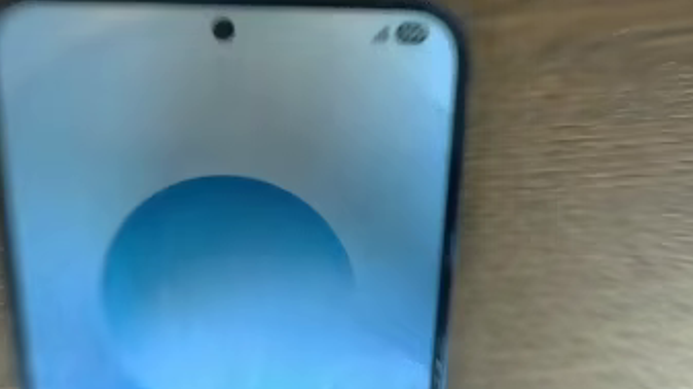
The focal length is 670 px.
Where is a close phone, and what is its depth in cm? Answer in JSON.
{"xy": [225, 128], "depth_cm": 10.9}
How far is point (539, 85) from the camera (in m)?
0.116
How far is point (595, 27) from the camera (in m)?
0.113
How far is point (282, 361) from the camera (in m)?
0.122
